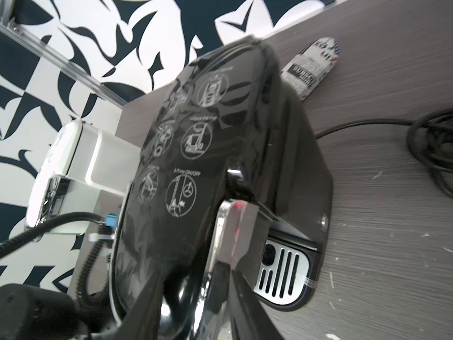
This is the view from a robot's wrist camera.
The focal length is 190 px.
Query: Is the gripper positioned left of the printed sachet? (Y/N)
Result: Y.
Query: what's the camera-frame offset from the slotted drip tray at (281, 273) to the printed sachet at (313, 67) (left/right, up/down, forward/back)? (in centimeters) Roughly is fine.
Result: 6 centimetres to the right, 27 centimetres up, 3 centimetres forward.
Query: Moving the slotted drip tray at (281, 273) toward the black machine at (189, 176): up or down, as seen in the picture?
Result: Up.
